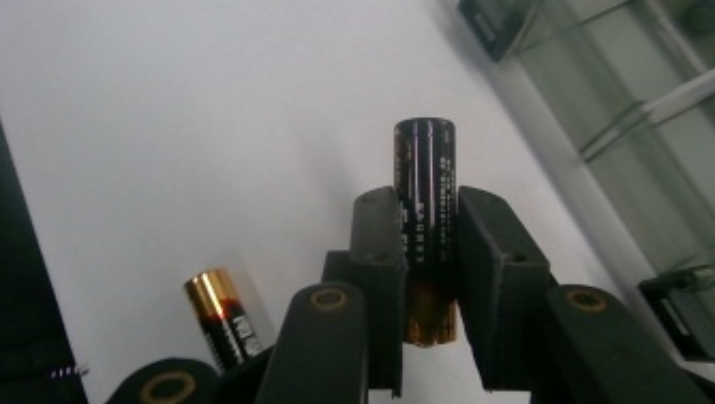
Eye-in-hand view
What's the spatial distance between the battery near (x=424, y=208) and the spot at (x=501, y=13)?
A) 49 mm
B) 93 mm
B) 93 mm
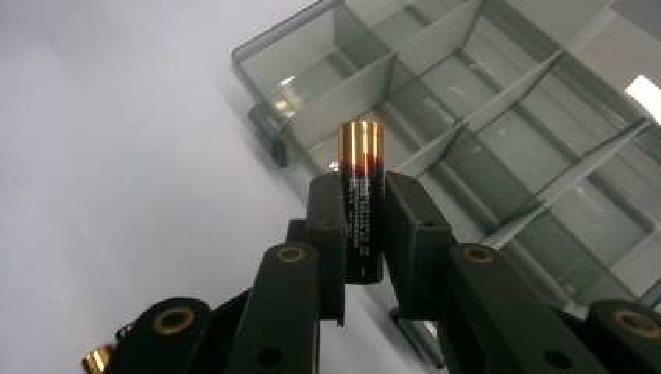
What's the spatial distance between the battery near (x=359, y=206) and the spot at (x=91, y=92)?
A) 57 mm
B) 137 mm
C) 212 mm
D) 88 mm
C) 212 mm
